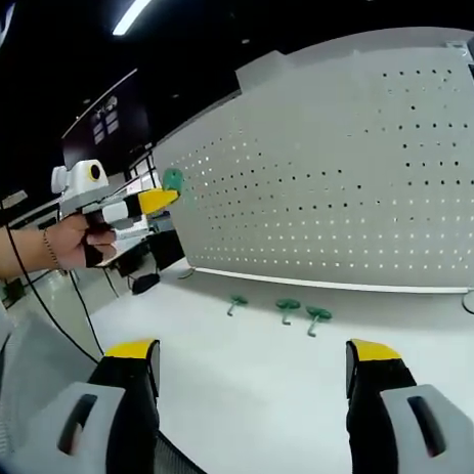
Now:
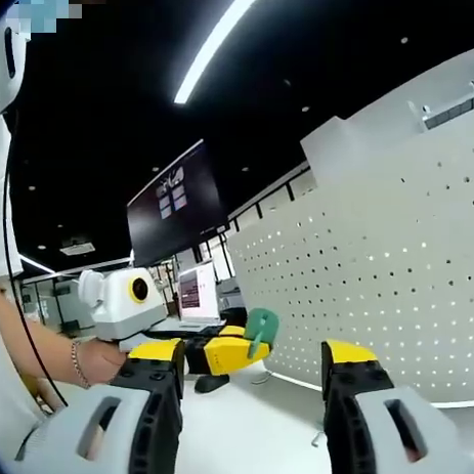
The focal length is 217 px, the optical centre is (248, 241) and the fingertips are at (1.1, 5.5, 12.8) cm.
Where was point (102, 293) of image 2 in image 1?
[69, 180]
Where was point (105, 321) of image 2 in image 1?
[73, 196]
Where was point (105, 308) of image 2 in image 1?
[72, 187]
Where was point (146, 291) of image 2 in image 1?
[99, 173]
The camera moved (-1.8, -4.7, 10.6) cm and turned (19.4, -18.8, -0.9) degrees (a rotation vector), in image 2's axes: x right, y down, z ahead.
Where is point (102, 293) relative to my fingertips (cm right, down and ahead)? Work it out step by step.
Same point in image 1: (69, 180)
Lens distortion: too large to triangulate
Depth ≈ 17.0 cm
Right of the camera ≈ -14.1 cm
Down from the camera ≈ 5.0 cm
Offset = (right, down, depth) - fingertips = (-14.1, 5.0, 17.0) - (1.1, 5.5, 12.8) = (-15.2, -0.5, 4.2) cm
If I closed now, would that point be between the fingertips? no
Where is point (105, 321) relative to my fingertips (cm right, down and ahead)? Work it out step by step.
Same point in image 1: (73, 196)
Lens distortion: too large to triangulate
Depth ≈ 16.1 cm
Right of the camera ≈ -13.4 cm
Down from the camera ≈ 7.6 cm
Offset = (right, down, depth) - fingertips = (-13.4, 7.6, 16.1) - (1.1, 5.5, 12.8) = (-14.5, 2.1, 3.3) cm
If I closed now, would that point be between the fingertips? no
